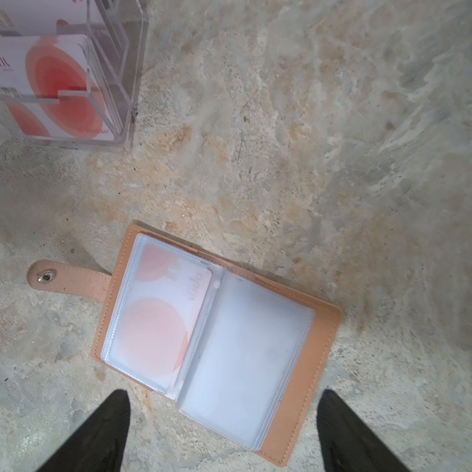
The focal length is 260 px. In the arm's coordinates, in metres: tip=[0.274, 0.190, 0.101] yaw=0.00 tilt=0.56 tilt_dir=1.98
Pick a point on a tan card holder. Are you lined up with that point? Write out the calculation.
Tan card holder: pixel (222, 341)
Spot straight below the gripper: (251, 340)
Offset right in the picture ~ -0.020 m
Offset up in the picture ~ -0.003 m
Picture right, in the arm's axes = (cos(yaw), sin(yaw)) = (cos(0.00), sin(0.00)) = (1.000, 0.000)
Picture up, in the arm's axes = (-sin(yaw), cos(yaw)) = (0.000, 1.000)
Move = offset right * picture right + offset up * picture up = -0.020 * (1.000, 0.000) + (-0.003) * (0.000, 1.000) = (-0.020, -0.003) m
Goal = tip + move = (0.274, 0.190) + (-0.020, -0.003) = (0.254, 0.187) m
Distance to move = sqrt((-0.020)**2 + (-0.003)**2) = 0.02022 m
Lined up (within 0.02 m)? 0.02022 >= 0.02, so no
